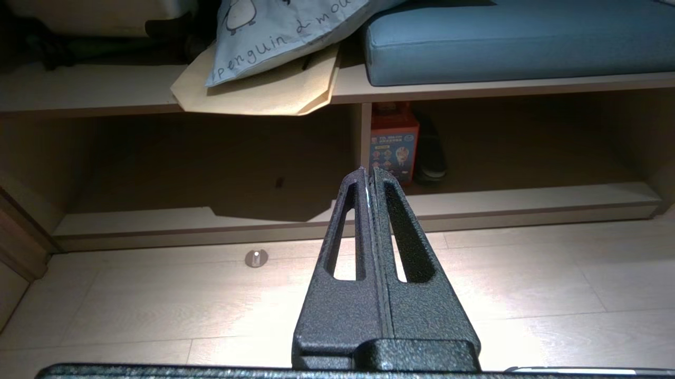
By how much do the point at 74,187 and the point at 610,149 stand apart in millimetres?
1599

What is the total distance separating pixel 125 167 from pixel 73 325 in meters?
0.475

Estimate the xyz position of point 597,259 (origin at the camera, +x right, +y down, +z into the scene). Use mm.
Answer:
(661, 171, 870)

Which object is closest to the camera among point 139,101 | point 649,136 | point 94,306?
point 139,101

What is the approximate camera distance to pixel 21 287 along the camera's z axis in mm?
851

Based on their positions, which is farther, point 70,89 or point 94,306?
point 94,306

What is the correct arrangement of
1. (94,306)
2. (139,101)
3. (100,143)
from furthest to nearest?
(100,143), (94,306), (139,101)

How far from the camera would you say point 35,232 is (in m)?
0.869

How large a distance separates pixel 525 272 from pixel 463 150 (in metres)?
0.406

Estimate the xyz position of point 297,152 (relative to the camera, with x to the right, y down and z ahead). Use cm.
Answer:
(-13.1, -12.8, 108.5)

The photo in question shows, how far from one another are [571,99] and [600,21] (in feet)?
2.273

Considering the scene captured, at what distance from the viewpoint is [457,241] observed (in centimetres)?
92.1

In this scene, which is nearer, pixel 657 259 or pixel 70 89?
pixel 70 89

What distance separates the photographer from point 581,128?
1.125m

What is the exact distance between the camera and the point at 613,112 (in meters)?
1.040

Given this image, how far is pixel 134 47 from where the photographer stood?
75.2cm

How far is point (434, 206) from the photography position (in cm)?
91.0

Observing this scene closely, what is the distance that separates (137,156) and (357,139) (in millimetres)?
771

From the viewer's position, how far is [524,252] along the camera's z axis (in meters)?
0.891

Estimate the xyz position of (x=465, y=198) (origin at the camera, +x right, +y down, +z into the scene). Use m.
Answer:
(0.342, 0.014, 0.927)

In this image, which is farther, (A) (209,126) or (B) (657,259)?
(A) (209,126)

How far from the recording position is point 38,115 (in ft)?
2.109

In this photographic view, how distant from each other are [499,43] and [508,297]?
1.842 ft
